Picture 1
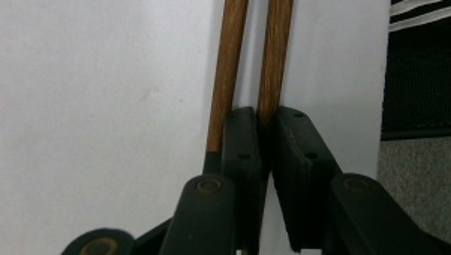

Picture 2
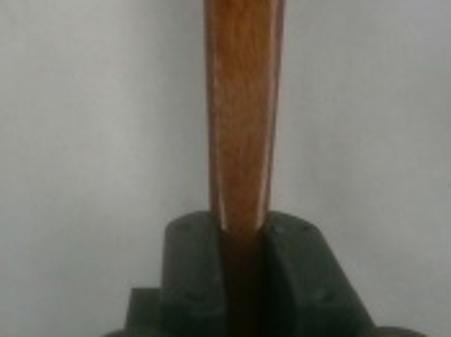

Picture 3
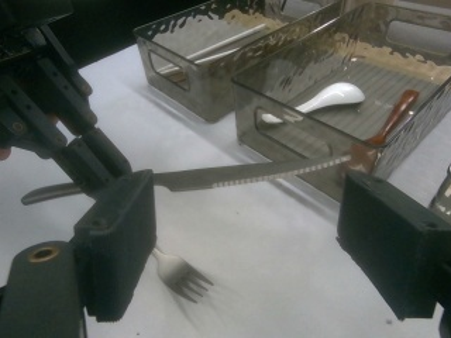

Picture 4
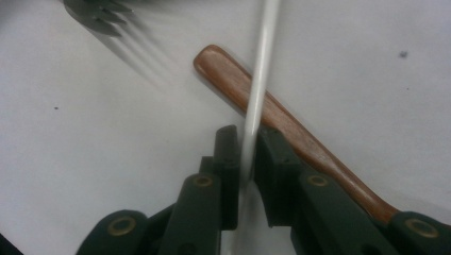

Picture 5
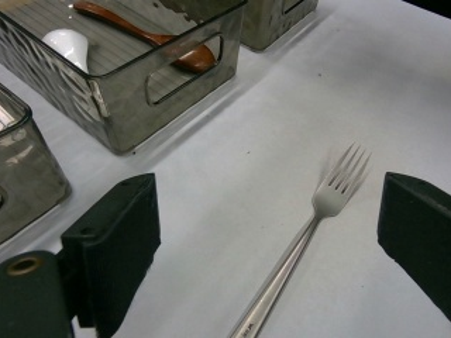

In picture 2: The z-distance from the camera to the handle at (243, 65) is 85 millimeters.
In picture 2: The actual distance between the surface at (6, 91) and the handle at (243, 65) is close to 74 millimeters.
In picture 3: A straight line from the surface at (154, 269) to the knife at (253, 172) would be 132 millimeters long.
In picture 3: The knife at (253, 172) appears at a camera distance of 173 millimeters.
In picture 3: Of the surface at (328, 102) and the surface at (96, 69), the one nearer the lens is the surface at (328, 102).
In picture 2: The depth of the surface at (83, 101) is 135 millimeters.
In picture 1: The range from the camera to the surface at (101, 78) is 104 millimeters.
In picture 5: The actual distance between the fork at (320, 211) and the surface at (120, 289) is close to 182 millimeters.
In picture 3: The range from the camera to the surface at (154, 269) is 247 millimeters.
